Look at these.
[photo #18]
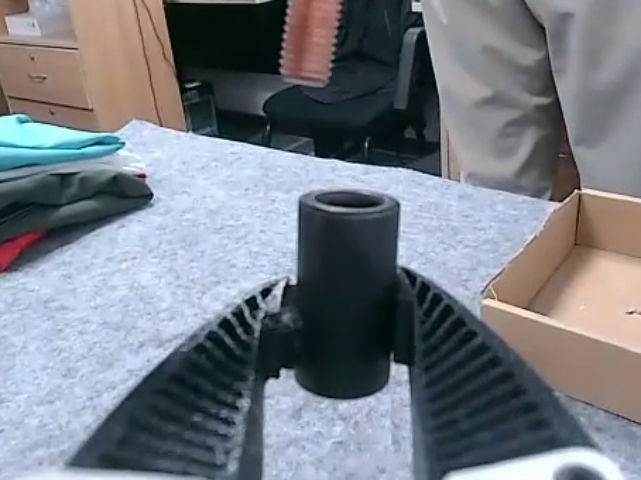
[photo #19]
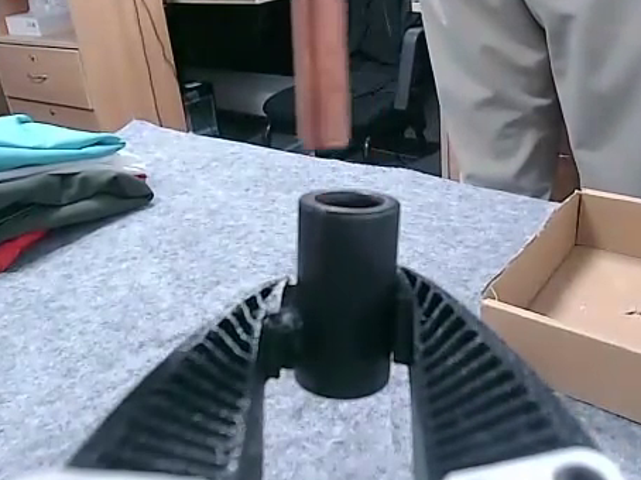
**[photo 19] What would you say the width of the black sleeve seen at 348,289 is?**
1.9 cm

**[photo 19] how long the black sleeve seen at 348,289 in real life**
3.9 cm

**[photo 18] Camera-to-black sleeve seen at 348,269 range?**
11.6 cm

